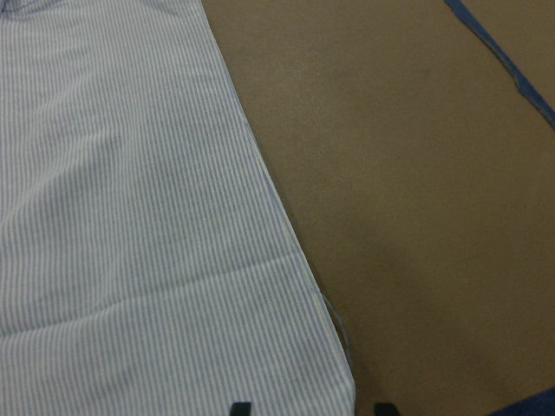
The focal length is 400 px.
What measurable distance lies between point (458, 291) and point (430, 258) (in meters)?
0.019

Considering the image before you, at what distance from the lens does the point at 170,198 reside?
21.4 centimetres

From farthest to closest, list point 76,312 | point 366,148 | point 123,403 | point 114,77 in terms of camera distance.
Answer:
point 114,77 > point 366,148 > point 76,312 > point 123,403

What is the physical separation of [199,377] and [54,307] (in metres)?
0.082

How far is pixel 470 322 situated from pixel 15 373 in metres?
0.206

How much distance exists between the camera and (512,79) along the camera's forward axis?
0.767 ft

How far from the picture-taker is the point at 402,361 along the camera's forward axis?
0.174m

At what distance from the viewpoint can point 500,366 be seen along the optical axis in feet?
0.558

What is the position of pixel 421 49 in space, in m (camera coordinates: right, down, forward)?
(0.088, -0.097, 0.249)

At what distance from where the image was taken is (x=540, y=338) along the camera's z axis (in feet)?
0.569

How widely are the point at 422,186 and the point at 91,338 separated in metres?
0.178

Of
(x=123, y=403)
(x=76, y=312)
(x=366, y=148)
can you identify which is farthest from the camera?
(x=366, y=148)

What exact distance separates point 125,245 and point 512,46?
0.254 m

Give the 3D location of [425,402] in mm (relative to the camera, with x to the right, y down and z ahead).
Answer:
(61, 81, 166)

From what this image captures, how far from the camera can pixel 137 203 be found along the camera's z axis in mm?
214

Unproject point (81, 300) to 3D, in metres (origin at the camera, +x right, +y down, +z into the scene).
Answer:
(-0.097, 0.046, 0.197)

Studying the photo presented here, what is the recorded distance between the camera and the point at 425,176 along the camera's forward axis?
21.1 cm

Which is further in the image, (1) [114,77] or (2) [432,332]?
(1) [114,77]

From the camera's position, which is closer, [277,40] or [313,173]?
[313,173]

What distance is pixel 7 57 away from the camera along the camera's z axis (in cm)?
27.0

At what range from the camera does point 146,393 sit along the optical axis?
173 millimetres

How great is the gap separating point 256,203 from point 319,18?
14.2cm

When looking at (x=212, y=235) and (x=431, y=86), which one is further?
(x=431, y=86)
